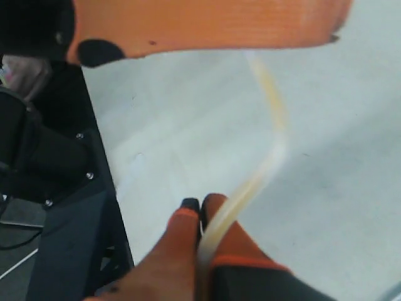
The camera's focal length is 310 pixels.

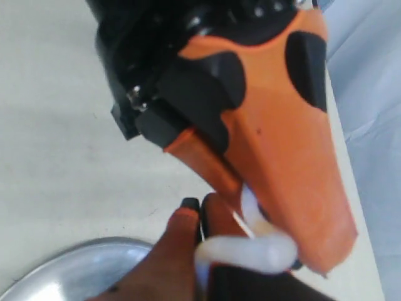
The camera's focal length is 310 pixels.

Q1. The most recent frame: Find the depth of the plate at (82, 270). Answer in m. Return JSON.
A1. {"result_m": 0.310}

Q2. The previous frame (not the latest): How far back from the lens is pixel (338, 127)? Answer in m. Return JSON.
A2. {"result_m": 0.353}

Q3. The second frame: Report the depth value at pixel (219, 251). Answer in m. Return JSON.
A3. {"result_m": 0.079}

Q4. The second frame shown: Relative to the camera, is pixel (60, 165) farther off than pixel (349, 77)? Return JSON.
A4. {"result": false}

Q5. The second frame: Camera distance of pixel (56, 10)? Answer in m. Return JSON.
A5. {"result_m": 0.391}

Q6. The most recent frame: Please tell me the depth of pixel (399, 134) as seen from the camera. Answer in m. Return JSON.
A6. {"result_m": 0.613}

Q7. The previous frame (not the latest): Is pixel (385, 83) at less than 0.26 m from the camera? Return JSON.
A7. {"result": false}

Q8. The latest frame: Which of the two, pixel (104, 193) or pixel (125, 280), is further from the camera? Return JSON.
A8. {"result": "pixel (104, 193)"}

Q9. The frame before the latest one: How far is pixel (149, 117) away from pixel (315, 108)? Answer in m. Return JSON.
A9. {"result_m": 0.241}

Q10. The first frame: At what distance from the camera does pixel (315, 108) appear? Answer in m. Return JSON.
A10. {"result_m": 0.375}

